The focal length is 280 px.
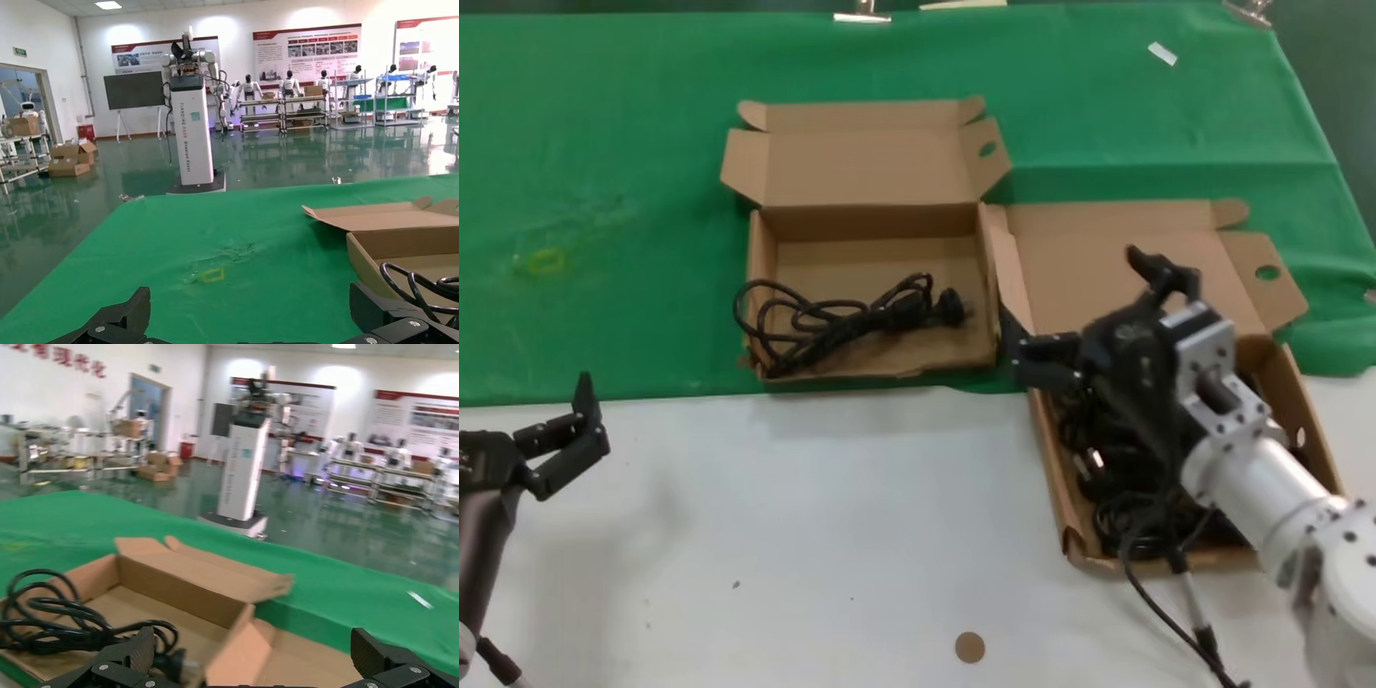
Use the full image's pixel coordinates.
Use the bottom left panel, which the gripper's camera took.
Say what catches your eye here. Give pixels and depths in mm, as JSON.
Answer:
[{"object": "box", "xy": [180, 587], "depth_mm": 426}]

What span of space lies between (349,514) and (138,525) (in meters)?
4.422

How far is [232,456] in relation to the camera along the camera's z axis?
2493 millimetres

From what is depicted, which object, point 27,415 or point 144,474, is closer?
point 27,415

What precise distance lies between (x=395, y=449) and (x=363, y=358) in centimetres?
201.4

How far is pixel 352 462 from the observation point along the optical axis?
586.5 cm

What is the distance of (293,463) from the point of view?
637.4 cm

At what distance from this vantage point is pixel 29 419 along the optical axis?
4.217 metres

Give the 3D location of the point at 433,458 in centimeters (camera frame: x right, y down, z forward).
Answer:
(423.1, -122.7, 580.6)

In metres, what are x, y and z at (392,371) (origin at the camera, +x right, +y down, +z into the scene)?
(3.313, -3.013, 5.720)

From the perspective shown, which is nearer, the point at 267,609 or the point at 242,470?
the point at 267,609

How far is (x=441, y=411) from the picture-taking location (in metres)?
5.606

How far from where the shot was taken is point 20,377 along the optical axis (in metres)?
4.009

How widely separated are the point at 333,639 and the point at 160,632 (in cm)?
25.0

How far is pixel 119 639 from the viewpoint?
1.024 feet

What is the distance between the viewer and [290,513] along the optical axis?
4.176 meters

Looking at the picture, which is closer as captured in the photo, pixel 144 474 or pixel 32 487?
pixel 32 487

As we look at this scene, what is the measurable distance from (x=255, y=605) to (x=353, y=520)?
4.271 meters
